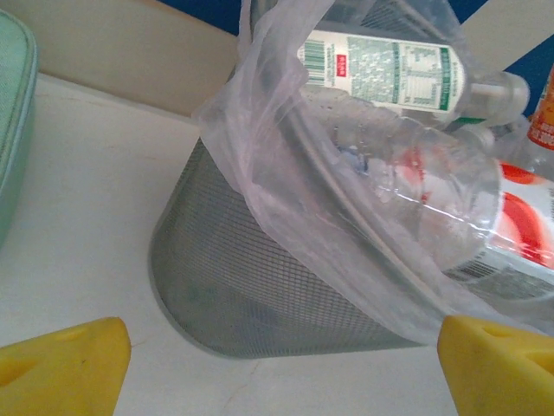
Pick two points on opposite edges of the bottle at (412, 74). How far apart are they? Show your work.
Real size ≈ 4.6 cm
Edges: (400, 113), (424, 42)
Size in pixels = sqrt((424 - 400)^2 + (113 - 42)^2) = 75 px
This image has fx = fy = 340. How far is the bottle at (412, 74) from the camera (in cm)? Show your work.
Depth = focal length * real size / size in pixels = 340 * 4.6 / 75 = 20.9 cm
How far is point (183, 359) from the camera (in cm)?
32.8
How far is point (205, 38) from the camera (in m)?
0.385
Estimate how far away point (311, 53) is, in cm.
18.3
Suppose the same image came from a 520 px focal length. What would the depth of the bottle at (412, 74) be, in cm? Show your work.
Depth = focal length * real size / size in pixels = 520 * 4.6 / 75 = 31.9 cm
